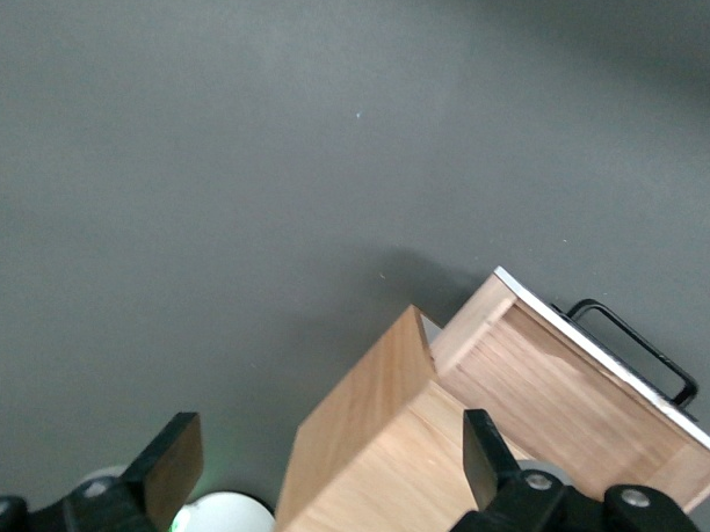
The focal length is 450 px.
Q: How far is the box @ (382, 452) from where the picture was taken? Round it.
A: Roughly 42 cm.
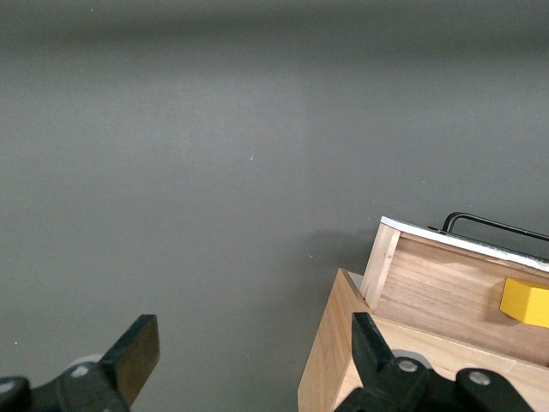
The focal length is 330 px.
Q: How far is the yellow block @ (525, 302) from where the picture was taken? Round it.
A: Roughly 44 cm.
